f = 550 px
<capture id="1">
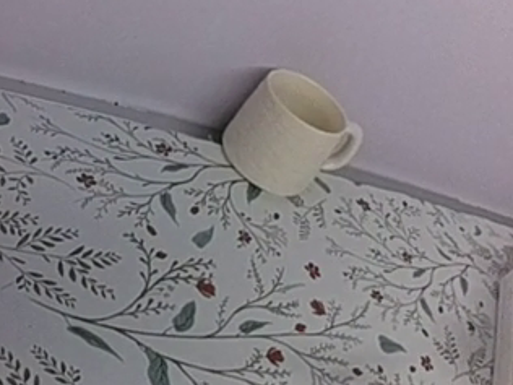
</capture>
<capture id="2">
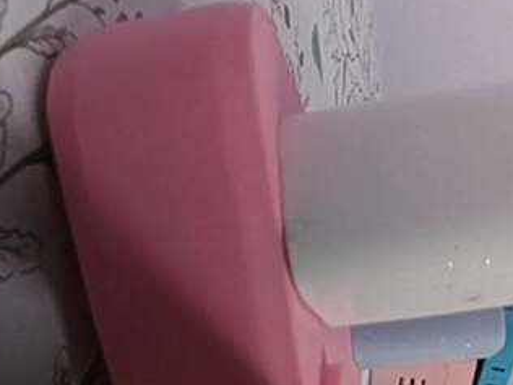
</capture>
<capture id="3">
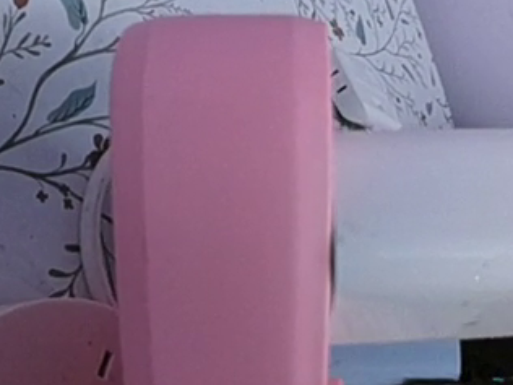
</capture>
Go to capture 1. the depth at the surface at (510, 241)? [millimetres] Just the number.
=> 752
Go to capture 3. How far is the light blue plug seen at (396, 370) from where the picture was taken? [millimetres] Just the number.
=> 139
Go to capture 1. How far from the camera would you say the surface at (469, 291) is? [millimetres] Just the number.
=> 607
